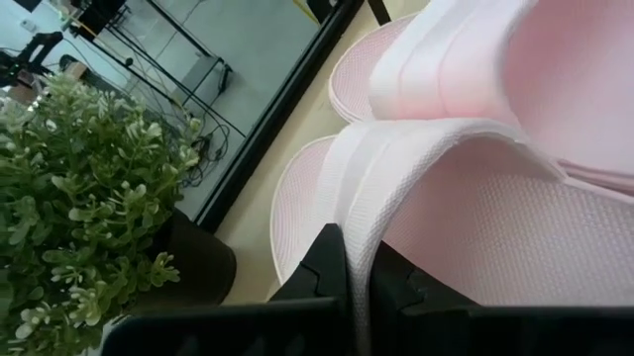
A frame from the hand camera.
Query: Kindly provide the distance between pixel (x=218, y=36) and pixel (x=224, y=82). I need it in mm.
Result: ~952 mm
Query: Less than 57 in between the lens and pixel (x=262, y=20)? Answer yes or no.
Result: no
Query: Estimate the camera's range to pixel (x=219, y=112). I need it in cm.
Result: 229.8 cm.
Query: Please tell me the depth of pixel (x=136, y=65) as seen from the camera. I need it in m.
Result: About 2.341 m from the camera.
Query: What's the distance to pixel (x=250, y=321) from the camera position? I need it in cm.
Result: 3.5 cm.
